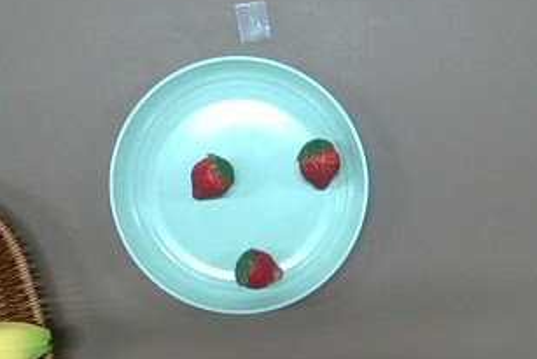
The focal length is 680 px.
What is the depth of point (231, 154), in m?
0.536
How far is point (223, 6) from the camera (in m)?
0.530
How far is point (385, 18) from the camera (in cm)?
52.9
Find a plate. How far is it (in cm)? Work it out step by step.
Position in the image: (249, 111)
Edges: (111, 184), (368, 184)
Span in the image = 368 - 111 = 257 px
Actual span ≈ 19.7 cm
Depth = focal length × actual span / span in the image = 680 × 19.7 / 257 = 52.1 cm
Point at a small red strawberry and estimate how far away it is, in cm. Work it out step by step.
Position in the image: (319, 161)
Edges: (303, 146), (333, 175)
Span in the image = √((333 - 303)² + (175 - 146)²) = 42 px
Actual span ≈ 3.2 cm
Depth = focal length × actual span / span in the image = 680 × 3.2 / 42 = 51.8 cm
